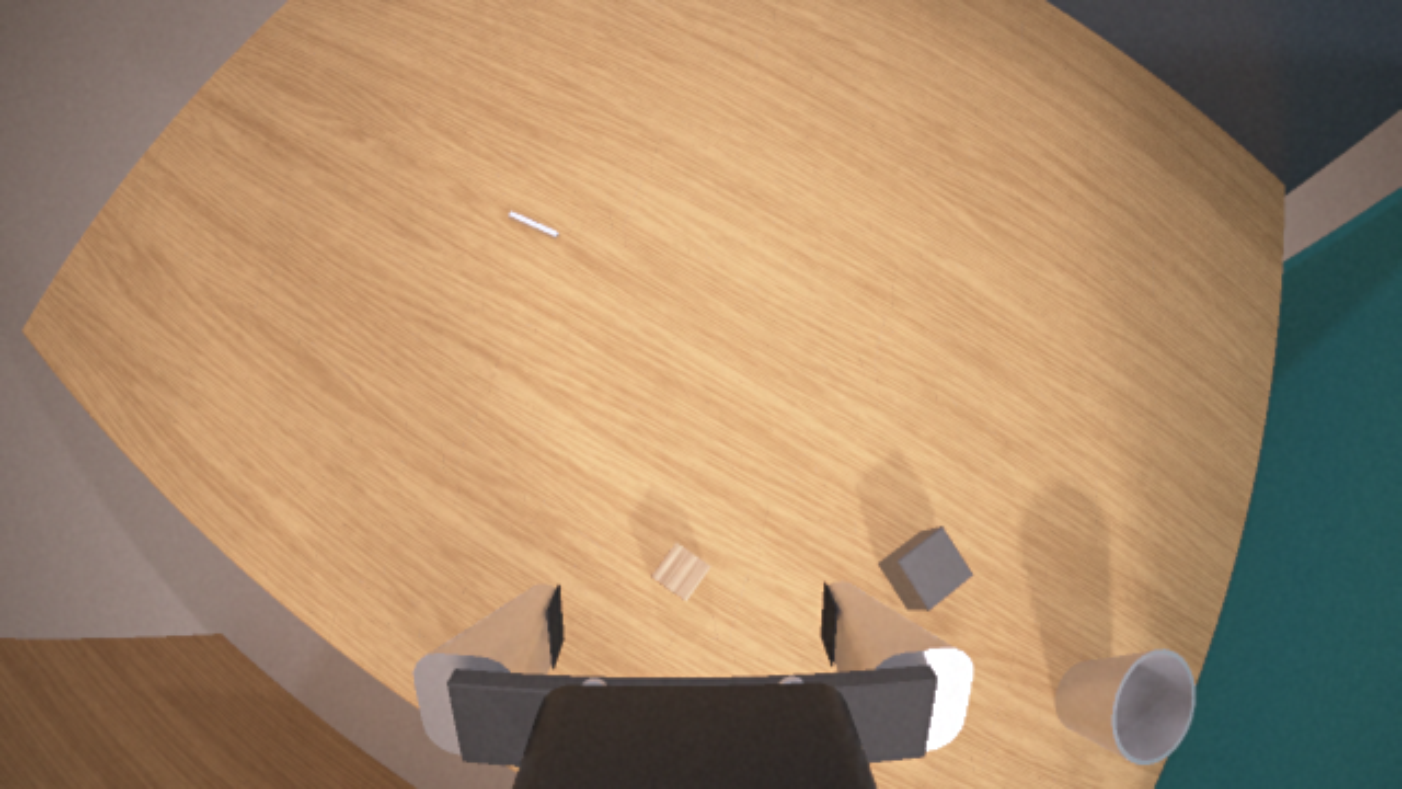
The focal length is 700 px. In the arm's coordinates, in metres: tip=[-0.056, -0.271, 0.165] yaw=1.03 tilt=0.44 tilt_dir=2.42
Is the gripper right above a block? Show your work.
Block: pixel (680, 573)
Where the gripper would land: (656, 597)
Error right in the image ≈ 0.013 m
Error up in the image ≈ 0.015 m
Image right, in the arm's axes = (cos(yaw), sin(yaw)) = (cos(1.03), sin(1.03)) = (0.515, 0.857)
Image up, in the arm's axes = (-sin(yaw), cos(yaw)) = (-0.857, 0.515)
Move = error right × image right + error up × image up = 0.013 × (0.515, 0.857) + 0.015 × (-0.857, 0.515) = (-0.006, 0.019) m
Goal = tip + move = (-0.056, -0.271) + (-0.006, 0.019) = (-0.062, -0.252) m
Length of the move = √((-0.006)² + 0.019²) = 0.01992 m
Lined up (within 0.02 m)? 0.01992 < 0.02, so yes
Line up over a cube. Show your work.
Cube: pixel (925, 568)
Where the gripper would land: (656, 597)
Error right in the image ≈ 0.156 m
Error up in the image ≈ 0.013 m
Image right, in the arm's axes = (cos(yaw), sin(yaw)) = (cos(1.03), sin(1.03)) = (0.515, 0.857)
Image up, in the arm's axes = (-sin(yaw), cos(yaw)) = (-0.857, 0.515)
Move = error right × image right + error up × image up = 0.156 × (0.515, 0.857) + 0.013 × (-0.857, 0.515) = (0.069, 0.140) m
Goal = tip + move = (-0.056, -0.271) + (0.069, 0.140) = (0.013, -0.131) m
Length of the move = √(0.069² + 0.140²) = 0.156 m
Lined up before the move (within 0.02 m)? 0.156 ≥ 0.02, so no
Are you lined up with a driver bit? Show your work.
Driver bit: pixel (535, 226)
Where the gripper would land: (656, 597)
Error right in the image ≈ -0.084 m
Error up in the image ≈ 0.241 m
Image right, in the arm's axes = (cos(yaw), sin(yaw)) = (cos(1.03), sin(1.03)) = (0.515, 0.857)
Image up, in the arm's axes = (-sin(yaw), cos(yaw)) = (-0.857, 0.515)
Move = error right × image right + error up × image up = -0.084 × (0.515, 0.857) + 0.241 × (-0.857, 0.515) = (-0.250, 0.052) m
Goal = tip + move = (-0.056, -0.271) + (-0.250, 0.052) = (-0.306, -0.219) m
Length of the move = √((-0.250)² + 0.052²) = 0.255 m
Lined up (within 0.02 m)? 0.255 ≥ 0.02, so no
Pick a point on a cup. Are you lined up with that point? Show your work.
Cup: pixel (1142, 704)
Where the gripper would land: (656, 597)
Error right in the image ≈ 0.322 m
Error up in the image ≈ -0.096 m
Image right, in the arm's axes = (cos(yaw), sin(yaw)) = (cos(1.03), sin(1.03)) = (0.515, 0.857)
Image up, in the arm's axes = (-sin(yaw), cos(yaw)) = (-0.857, 0.515)
Move = error right × image right + error up × image up = 0.322 × (0.515, 0.857) + (-0.096) × (-0.857, 0.515) = (0.248, 0.227) m
Goal = tip + move = (-0.056, -0.271) + (0.248, 0.227) = (0.192, -0.044) m
Length of the move = √(0.248² + 0.227²) = 0.336 m
Lined up (within 0.02 m)? 0.336 ≥ 0.02, so no
